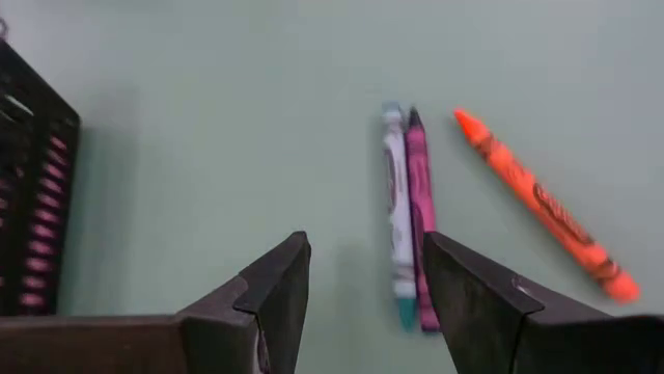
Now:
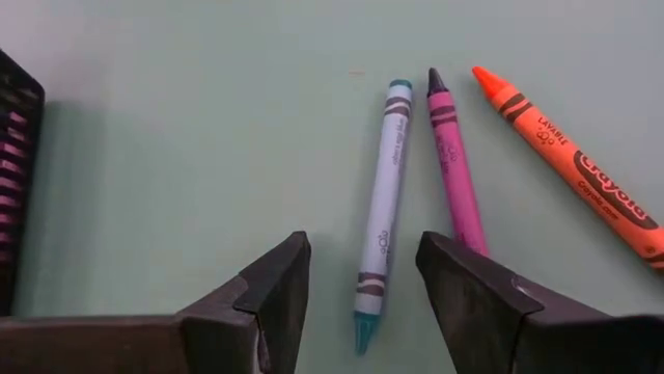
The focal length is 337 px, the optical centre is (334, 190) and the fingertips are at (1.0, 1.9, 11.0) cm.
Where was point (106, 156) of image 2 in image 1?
[136, 176]
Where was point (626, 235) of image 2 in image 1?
[572, 252]
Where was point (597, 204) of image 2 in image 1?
[550, 227]
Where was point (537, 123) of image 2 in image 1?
[507, 160]
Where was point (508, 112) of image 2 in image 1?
[483, 150]
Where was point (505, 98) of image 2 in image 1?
[481, 138]
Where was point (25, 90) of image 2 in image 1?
[64, 119]
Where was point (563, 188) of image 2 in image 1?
[523, 213]
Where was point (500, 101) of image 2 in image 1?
[476, 140]
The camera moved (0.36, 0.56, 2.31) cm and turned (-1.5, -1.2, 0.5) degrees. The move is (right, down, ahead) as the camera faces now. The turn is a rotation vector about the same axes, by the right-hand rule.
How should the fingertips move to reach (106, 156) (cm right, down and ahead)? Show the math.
Same point in image 1: (136, 176)
Lens distortion: small
With the camera's turn undone = (136, 176) rotated by (1.5, 1.2, -0.5) degrees = (145, 169)
Shift in x = 145 - 106 = 39 px
Pixels from centre = 145 - 334 = -189 px
Depth = (focal length * move right - pixels from centre * move ahead) / shift = (337 * 0.36 - (-189) * 2.31) / 39 = (121.32 - (-436.59)) / 39 = 557.91 / 39 = 14.3 cm
Right of the camera = (x - centre x) * depth / focal length = (106 - 334) * 14.3 / 337 = -9.7 cm
Down from the camera = (y - centre y) * depth / focal length = (156 - 190) * 14.3 / 337 = -1.4 cm
From the fingertips = (right, down, depth) - fingertips = (-9.7, -1.4, 14.3) - (1.0, 1.9, 11.0) = (-10.7, -3.3, 3.3) cm
Would closing now pinch that exact spot? no
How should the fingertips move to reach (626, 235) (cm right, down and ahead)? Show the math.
Same point in image 1: (572, 252)
Lens distortion: small
With the camera's turn undone = (572, 252) rotated by (1.5, 1.2, -0.5) degrees = (582, 242)
Shift in x = 582 - 626 = -44 px
Pixels from centre = 582 - 334 = 248 px
Depth = (focal length * move right - pixels from centre * move ahead) / shift = (337 * 0.36 - 248 * 2.31) / (-44) = (121.32 - 572.88) / (-44) = -451.56 / (-44) = 10.3 cm
Right of the camera = (x - centre x) * depth / focal length = (626 - 334) * 10.3 / 337 = 8.9 cm
Down from the camera = (y - centre y) * depth / focal length = (235 - 190) * 10.3 / 337 = 1.4 cm
From the fingertips = (right, down, depth) - fingertips = (8.9, 1.4, 10.3) - (1.0, 1.9, 11.0) = (7.9, -0.5, -0.7) cm
Would closing now pinch that exact spot? no
